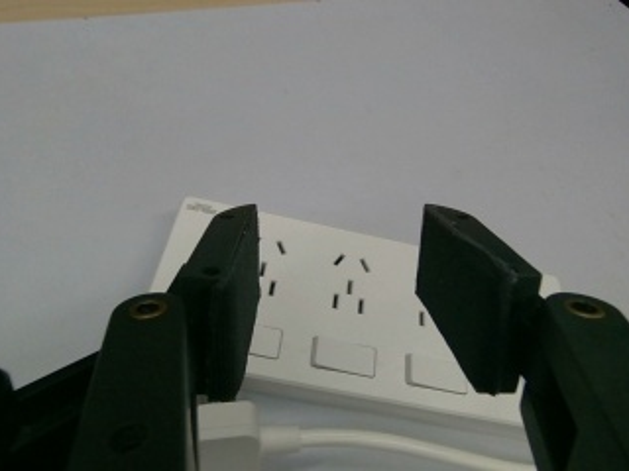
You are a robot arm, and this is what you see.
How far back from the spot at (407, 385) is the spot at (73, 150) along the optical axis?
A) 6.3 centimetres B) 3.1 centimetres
A)
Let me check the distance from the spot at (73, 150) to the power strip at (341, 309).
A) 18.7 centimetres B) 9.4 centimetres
A)
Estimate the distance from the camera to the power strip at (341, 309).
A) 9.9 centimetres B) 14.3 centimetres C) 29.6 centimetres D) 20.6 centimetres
D)
